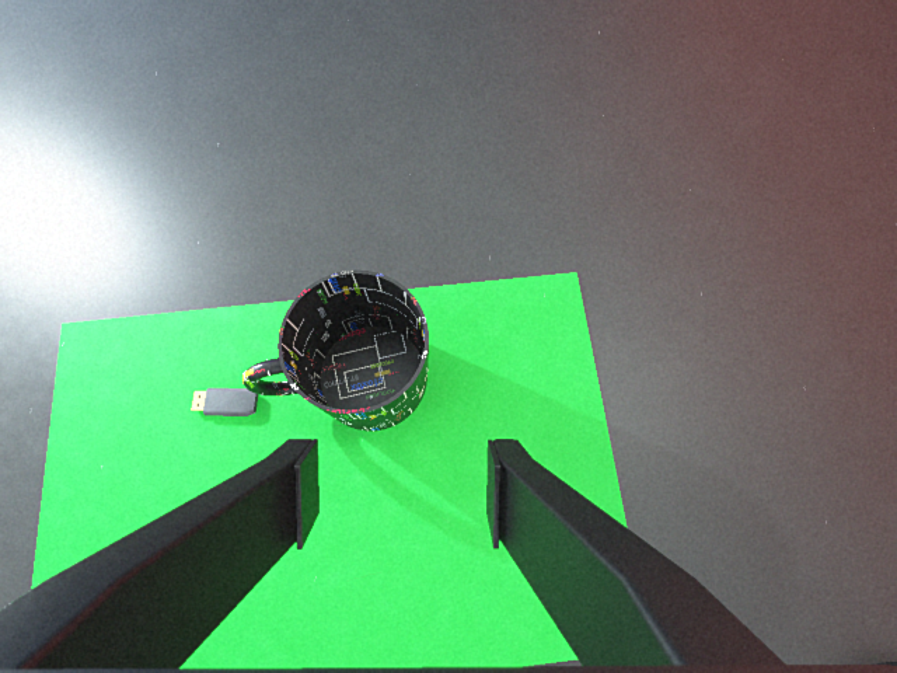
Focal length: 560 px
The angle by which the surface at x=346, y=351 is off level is 0°.
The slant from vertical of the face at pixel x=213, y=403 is 90°.
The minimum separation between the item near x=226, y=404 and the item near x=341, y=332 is 1.0 inches.
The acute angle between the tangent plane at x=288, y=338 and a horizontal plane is 86°.
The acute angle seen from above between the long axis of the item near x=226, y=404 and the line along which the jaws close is 2°.
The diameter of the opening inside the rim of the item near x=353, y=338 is 3.3 inches.
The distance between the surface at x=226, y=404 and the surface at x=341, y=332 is 3.8 inches.
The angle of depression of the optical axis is 72°.
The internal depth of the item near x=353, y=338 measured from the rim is 3.4 inches.
